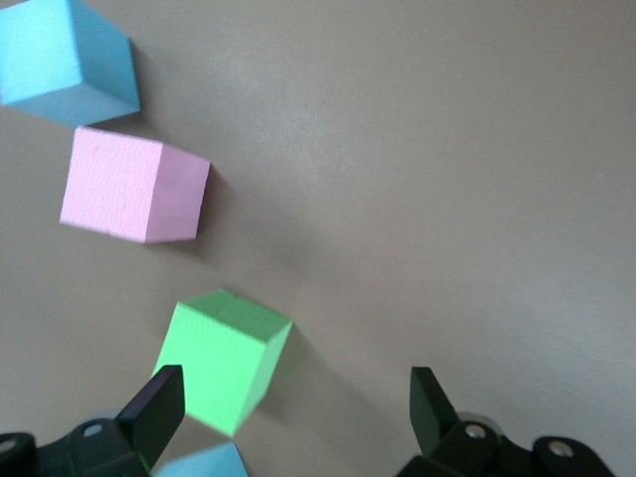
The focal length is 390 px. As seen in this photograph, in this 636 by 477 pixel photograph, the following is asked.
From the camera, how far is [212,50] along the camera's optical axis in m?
0.283

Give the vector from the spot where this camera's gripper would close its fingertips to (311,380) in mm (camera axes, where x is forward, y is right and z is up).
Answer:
(115, 3, -37)

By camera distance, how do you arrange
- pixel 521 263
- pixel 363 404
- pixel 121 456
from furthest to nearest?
pixel 363 404 > pixel 521 263 > pixel 121 456

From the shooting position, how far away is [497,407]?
257 mm

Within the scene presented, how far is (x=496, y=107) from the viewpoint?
251 mm

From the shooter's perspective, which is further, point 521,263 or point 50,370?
point 50,370

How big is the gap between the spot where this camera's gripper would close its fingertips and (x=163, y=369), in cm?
5.5

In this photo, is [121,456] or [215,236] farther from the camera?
[215,236]

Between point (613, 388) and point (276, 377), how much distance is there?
8.79 inches

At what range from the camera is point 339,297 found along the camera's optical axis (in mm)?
273

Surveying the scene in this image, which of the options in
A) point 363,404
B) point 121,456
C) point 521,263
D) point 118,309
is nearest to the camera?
point 121,456

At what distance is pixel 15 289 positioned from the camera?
0.319 m

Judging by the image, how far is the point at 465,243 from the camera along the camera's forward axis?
257mm

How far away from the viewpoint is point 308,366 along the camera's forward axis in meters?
0.279

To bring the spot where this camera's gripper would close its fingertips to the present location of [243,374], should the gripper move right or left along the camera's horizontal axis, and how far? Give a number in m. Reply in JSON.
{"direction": "left", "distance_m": 0.034}

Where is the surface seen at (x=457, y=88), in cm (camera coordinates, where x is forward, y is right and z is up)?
(25.5, 9.1, 10.2)

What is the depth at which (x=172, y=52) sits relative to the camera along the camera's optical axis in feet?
0.944

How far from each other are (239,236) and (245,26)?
0.500ft

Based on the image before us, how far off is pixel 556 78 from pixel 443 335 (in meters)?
0.182

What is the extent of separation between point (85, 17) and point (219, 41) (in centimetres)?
8.5

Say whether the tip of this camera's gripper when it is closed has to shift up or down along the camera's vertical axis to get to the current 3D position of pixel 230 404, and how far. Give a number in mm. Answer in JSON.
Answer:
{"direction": "down", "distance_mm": 33}

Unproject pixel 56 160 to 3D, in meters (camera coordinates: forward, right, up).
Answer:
(0.308, -0.214, 0.066)

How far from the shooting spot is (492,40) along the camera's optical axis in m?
0.250

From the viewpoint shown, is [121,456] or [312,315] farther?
[312,315]

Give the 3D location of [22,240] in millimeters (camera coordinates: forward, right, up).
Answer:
(316, -248, 1)

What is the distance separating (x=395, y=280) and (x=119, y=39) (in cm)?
26.6

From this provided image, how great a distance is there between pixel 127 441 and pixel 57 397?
28.2cm
